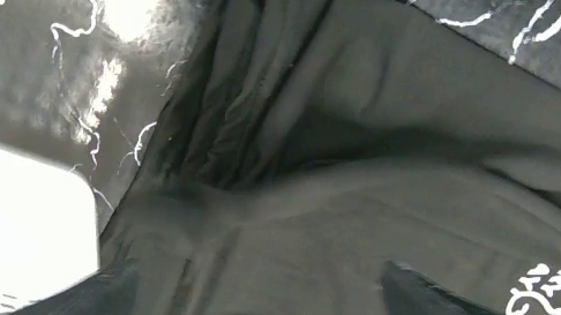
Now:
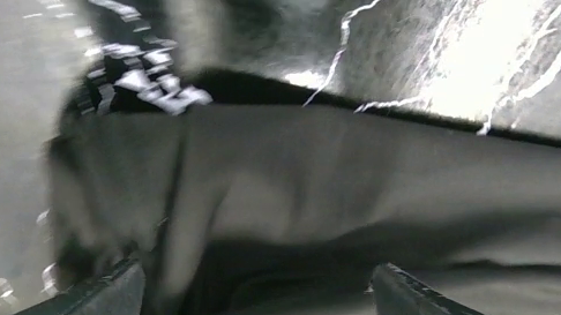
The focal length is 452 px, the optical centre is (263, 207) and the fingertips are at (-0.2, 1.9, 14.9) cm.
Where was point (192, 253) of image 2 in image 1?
[297, 106]
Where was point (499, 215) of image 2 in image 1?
[509, 135]
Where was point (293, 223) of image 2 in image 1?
[373, 102]
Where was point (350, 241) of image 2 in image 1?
[404, 134]
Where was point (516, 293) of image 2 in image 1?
[509, 221]
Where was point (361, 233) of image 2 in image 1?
[413, 129]
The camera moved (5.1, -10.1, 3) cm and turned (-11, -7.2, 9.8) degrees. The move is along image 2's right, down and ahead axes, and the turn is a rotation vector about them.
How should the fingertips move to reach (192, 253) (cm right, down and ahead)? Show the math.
Same point in image 1: (297, 106)
Lens distortion: small
Corrected for the turn = (297, 106) rotated by (11, 7.2, -9.8) degrees = (332, -2)
Parallax in y = -2 - 253 = -255 px
Pixels from centre = -2 - 207 = -209 px
Depth = (focal length * move down - pixels from centre * move ahead) / parallax = (452 * (-10.1) - (-209) * 3) / (-255) = (-4565.2 - (-627)) / (-255) = -3938.2 / (-255) = 15.4 cm
Right of the camera = (x - centre x) * depth / focal length = (192 - 263) * 15.4 / 452 = -2.4 cm
Down from the camera = (y - centre y) * depth / focal length = (253 - 207) * 15.4 / 452 = 1.6 cm
Offset = (right, down, depth) - fingertips = (-2.4, 1.6, 15.4) - (-0.2, 1.9, 14.9) = (-2.2, -0.3, 0.5) cm
Is that point where the fingertips would close? maybe
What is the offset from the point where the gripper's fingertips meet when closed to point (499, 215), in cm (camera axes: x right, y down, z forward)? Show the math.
Same point in image 1: (509, 135)
Lens distortion: small
Corrected for the turn = (509, 135) rotated by (11, 7.2, -9.8) degrees = (581, -22)
Parallax in y = -22 - 215 = -237 px
Pixels from centre = -22 - 207 = -229 px
Depth = (focal length * move down - pixels from centre * move ahead) / parallax = (452 * (-10.1) - (-229) * 3) / (-237) = (-4565.2 - (-687)) / (-237) = -3878.2 / (-237) = 16.4 cm
Right of the camera = (x - centre x) * depth / focal length = (499 - 263) * 16.4 / 452 = 8.6 cm
Down from the camera = (y - centre y) * depth / focal length = (215 - 207) * 16.4 / 452 = 0.3 cm
Offset = (right, down, depth) - fingertips = (8.6, 0.3, 16.4) - (-0.2, 1.9, 14.9) = (8.8, -1.6, 1.5) cm
Is that point where the fingertips would close? no
